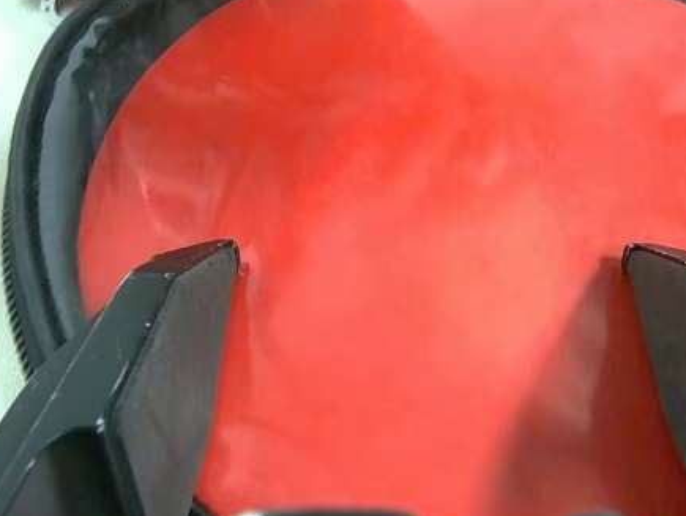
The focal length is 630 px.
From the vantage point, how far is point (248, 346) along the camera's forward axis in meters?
0.099

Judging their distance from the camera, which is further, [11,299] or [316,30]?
[316,30]

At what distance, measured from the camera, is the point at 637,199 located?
113mm

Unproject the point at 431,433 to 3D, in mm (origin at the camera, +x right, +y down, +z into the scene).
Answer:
(13, 26, 93)

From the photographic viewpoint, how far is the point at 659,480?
0.285 feet

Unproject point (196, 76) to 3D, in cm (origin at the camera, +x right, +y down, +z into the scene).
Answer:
(-3.0, -3.7, 12.7)

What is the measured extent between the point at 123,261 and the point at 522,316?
0.215ft

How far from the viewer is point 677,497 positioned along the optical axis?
0.086 meters

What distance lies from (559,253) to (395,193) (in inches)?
1.23

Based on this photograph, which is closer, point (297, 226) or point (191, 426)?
point (191, 426)

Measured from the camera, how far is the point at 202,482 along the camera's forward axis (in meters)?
0.087

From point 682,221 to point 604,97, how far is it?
3.2 centimetres

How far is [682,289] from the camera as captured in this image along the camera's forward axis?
8.3 cm

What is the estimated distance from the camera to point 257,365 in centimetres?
9.7

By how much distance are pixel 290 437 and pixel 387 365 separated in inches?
0.71

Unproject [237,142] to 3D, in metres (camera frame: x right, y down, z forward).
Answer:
(-0.020, -0.022, 0.120)

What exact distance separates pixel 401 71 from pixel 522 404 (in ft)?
0.242

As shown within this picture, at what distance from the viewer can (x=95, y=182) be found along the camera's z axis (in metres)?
0.111

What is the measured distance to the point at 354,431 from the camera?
3.67 inches

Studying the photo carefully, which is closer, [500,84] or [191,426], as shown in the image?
[191,426]

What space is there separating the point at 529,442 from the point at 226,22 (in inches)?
4.12
